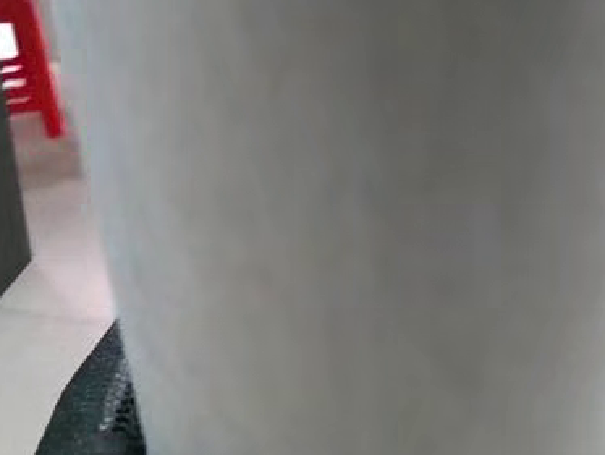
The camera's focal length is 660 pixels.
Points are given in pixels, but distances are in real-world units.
Measured point to point, the spot at pixel (337, 232) and the spot at pixel (554, 348) are 2.1 cm apart.
Relative to the camera, the spot at pixel (105, 381) sits at a depth of 7.2 cm.
The spot at pixel (554, 348) appears at a camera distance of 5.5 cm.
